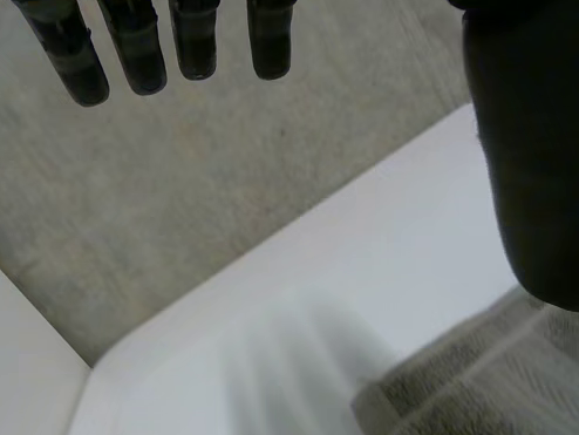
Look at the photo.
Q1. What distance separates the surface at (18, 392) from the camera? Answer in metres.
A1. 0.412 m

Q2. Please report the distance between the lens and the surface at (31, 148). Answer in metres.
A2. 0.504 m

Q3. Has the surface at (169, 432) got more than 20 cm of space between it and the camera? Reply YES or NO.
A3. YES

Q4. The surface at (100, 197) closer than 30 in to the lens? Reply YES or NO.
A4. YES

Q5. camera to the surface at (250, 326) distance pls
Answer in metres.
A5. 0.407 m

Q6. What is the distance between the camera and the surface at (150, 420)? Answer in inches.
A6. 14.2 in

